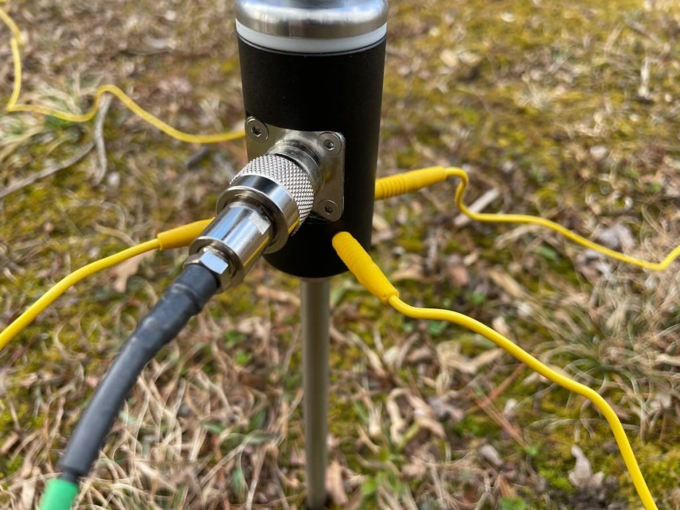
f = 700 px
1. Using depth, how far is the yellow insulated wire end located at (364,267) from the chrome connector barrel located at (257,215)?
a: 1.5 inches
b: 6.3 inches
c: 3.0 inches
a: 1.5 inches
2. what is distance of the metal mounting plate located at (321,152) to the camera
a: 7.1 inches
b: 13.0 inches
a: 7.1 inches
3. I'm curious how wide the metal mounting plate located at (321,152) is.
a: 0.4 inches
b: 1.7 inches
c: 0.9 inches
c: 0.9 inches
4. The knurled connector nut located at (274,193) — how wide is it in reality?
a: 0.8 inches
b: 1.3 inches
a: 0.8 inches
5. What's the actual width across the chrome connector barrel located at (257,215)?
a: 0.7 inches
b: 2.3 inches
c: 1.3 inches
a: 0.7 inches
